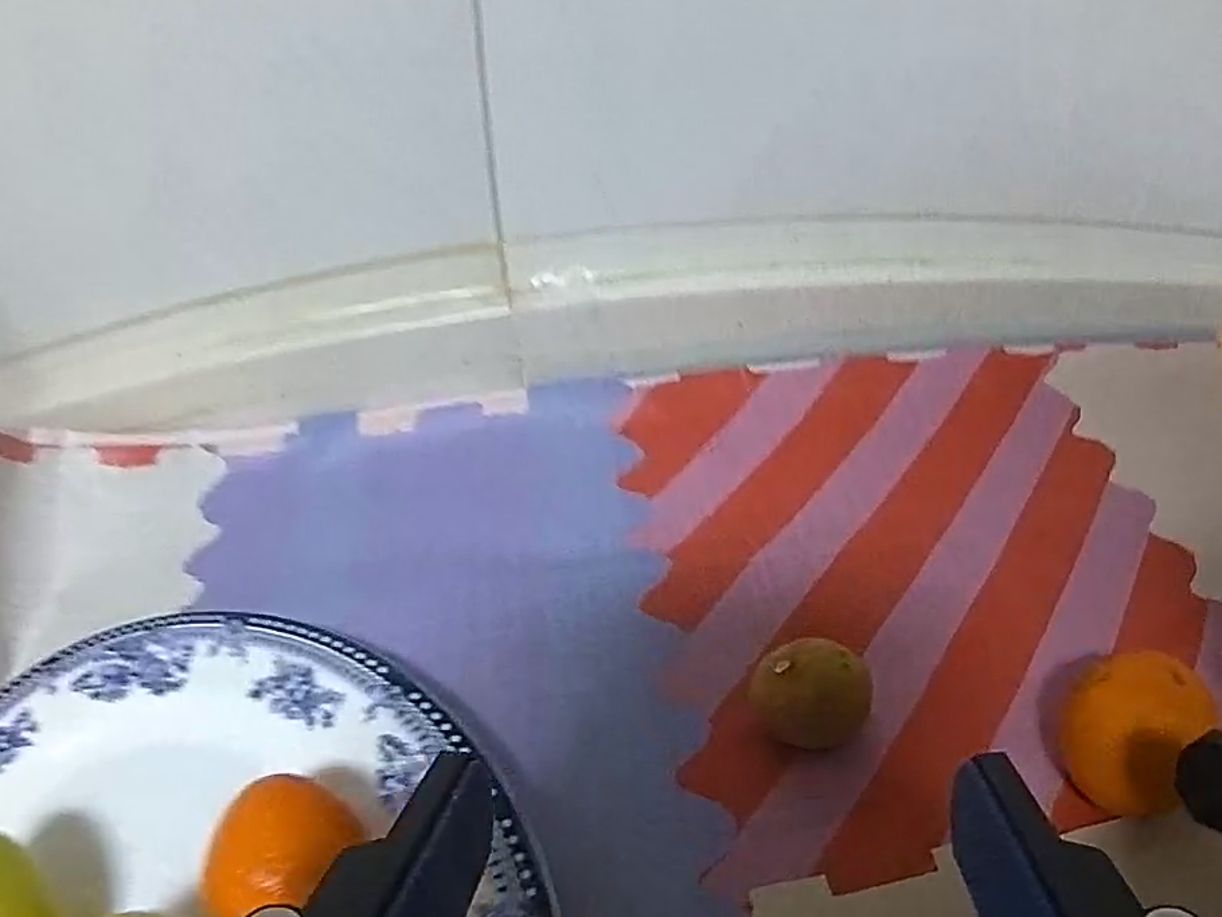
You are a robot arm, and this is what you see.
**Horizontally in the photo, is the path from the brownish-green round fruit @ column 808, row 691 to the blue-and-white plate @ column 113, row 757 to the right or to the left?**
Left

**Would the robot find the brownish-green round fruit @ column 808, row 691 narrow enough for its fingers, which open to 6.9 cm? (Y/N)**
Y

